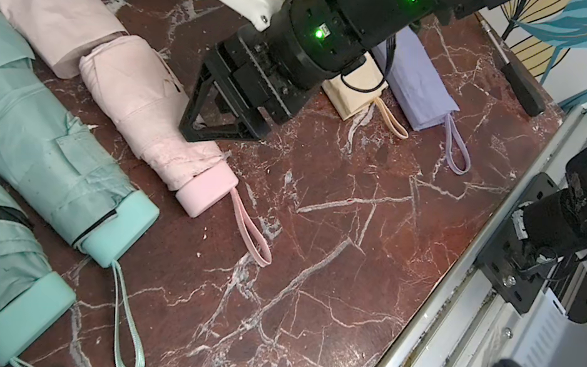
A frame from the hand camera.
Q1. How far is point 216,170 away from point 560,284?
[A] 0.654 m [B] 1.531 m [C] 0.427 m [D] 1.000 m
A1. C

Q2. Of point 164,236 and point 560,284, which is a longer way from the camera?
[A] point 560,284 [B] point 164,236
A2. A

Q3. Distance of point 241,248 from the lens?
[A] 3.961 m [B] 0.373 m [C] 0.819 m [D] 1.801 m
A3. B

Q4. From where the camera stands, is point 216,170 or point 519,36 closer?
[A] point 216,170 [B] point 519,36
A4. A

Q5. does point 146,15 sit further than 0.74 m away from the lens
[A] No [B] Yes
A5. A

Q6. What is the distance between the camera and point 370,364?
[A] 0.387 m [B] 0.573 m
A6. A

